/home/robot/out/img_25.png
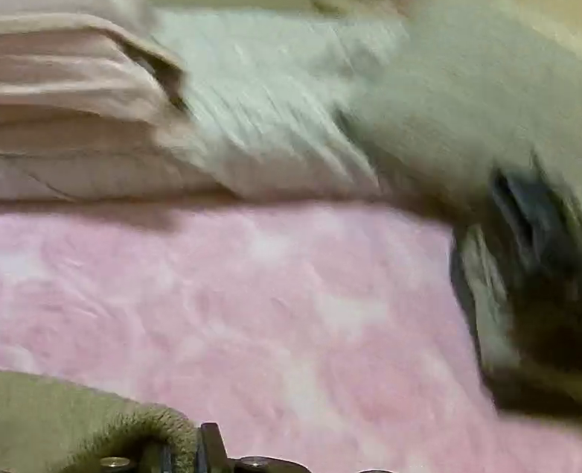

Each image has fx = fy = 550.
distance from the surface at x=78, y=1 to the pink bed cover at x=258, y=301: 34.5 cm
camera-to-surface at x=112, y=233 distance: 52.6 cm
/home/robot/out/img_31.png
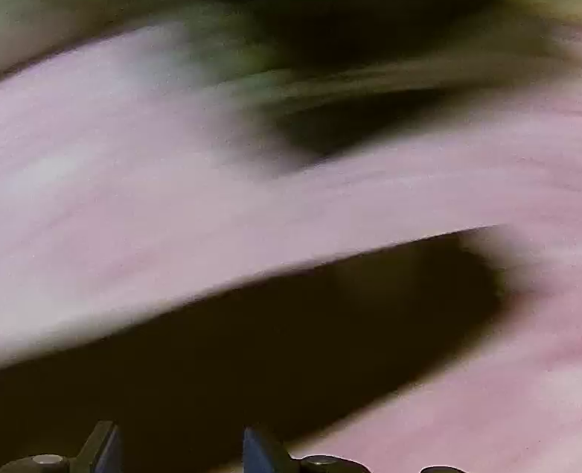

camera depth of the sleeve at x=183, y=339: 23.6 cm
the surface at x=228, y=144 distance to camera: 34.8 cm
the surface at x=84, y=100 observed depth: 41.8 cm
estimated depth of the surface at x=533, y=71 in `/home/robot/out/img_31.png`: 38.6 cm
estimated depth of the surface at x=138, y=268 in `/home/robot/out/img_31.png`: 27.4 cm
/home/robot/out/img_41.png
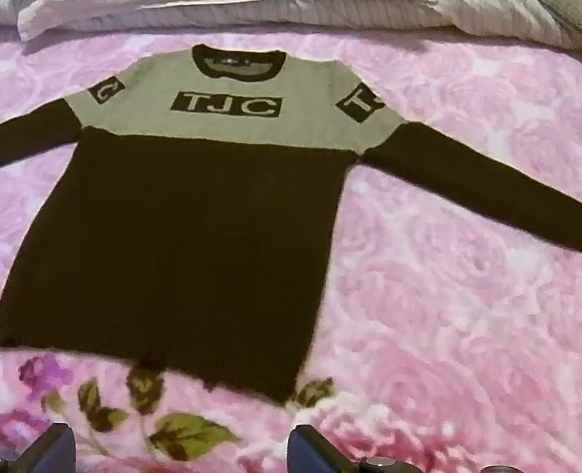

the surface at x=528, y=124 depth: 79.3 cm
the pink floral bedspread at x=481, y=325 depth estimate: 56.3 cm
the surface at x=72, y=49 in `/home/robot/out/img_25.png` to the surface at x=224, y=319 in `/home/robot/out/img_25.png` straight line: 30.8 cm
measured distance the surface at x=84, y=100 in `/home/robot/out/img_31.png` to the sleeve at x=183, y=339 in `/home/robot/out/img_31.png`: 26.7 cm
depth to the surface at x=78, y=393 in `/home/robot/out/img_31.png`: 21.7 cm
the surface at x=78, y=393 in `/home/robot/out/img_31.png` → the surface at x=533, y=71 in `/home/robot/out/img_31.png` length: 38.2 cm
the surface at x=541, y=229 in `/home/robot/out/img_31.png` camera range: 26.9 cm
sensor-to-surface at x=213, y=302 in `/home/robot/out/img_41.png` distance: 58.0 cm
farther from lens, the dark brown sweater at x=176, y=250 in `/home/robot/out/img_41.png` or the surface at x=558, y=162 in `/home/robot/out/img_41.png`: the surface at x=558, y=162 in `/home/robot/out/img_41.png`
